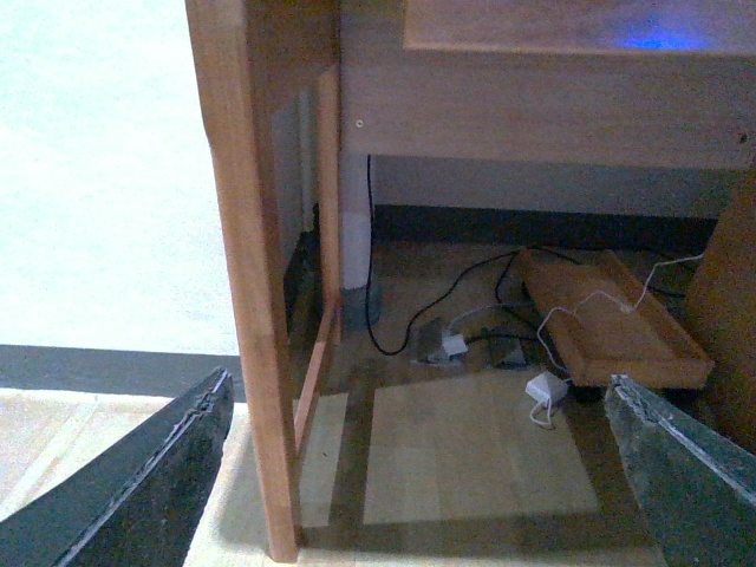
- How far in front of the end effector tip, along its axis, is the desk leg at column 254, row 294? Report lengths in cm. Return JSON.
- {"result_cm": 27.0}
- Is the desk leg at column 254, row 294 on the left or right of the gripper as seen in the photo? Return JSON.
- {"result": "left"}
